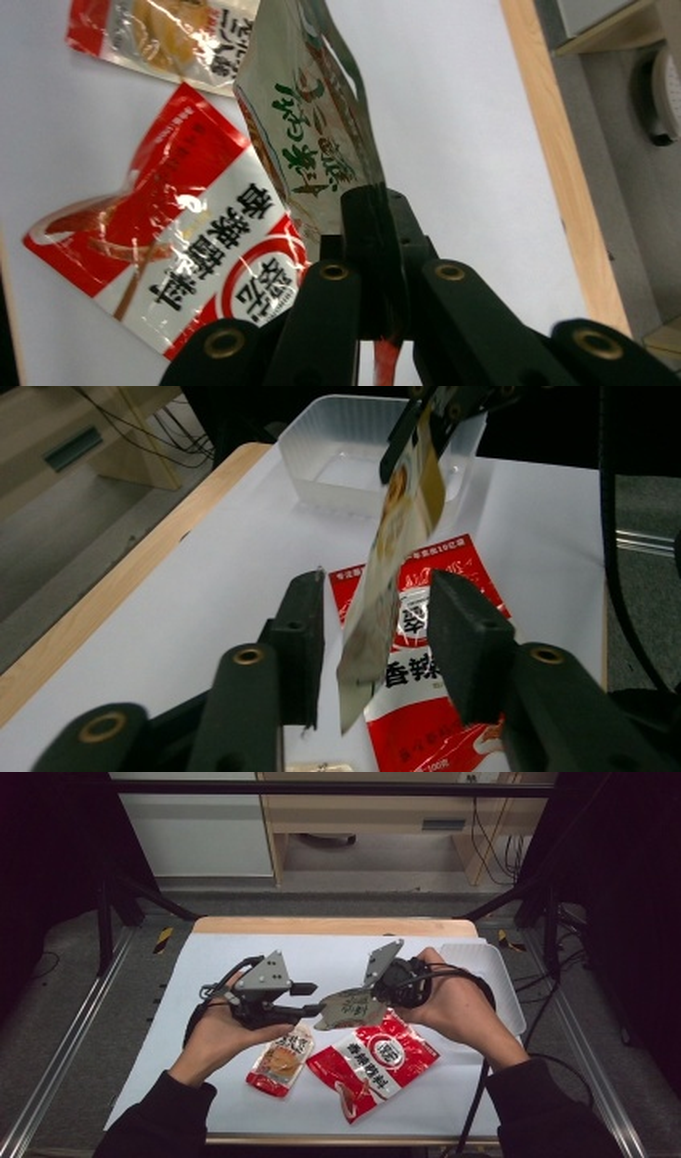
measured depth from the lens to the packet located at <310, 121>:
0.11 meters
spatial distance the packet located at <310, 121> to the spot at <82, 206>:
0.21 meters
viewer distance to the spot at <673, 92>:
1.40 meters
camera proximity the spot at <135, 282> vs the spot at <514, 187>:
the spot at <135, 282>
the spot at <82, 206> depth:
0.23 meters
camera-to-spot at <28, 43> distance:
0.24 meters
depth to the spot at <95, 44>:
0.25 meters
